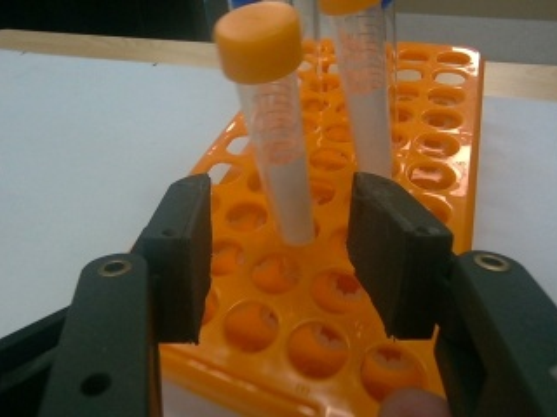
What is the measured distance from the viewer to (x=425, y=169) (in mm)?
175

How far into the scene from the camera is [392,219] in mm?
82

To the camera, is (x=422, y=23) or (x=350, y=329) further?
(x=422, y=23)

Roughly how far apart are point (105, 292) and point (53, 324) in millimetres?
14

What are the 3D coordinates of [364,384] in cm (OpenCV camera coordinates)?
(2.5, 5.1, 11.1)

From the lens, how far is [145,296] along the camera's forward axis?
0.06 metres

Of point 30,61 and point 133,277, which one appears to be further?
point 30,61

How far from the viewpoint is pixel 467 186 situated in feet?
0.53

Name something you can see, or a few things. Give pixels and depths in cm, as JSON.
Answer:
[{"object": "orange-capped tube", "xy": [277, 148], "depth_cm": 11.4}]

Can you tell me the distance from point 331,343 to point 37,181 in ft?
0.82

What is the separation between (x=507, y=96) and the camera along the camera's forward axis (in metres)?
0.33

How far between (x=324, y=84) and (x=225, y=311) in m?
0.16

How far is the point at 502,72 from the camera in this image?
357mm

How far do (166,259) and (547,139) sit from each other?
0.27 metres

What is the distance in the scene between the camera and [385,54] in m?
0.13

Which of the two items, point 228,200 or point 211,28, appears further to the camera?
point 211,28

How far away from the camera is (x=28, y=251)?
0.22m

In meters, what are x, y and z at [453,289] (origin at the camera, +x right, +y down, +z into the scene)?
(0.033, 0.016, 0.075)
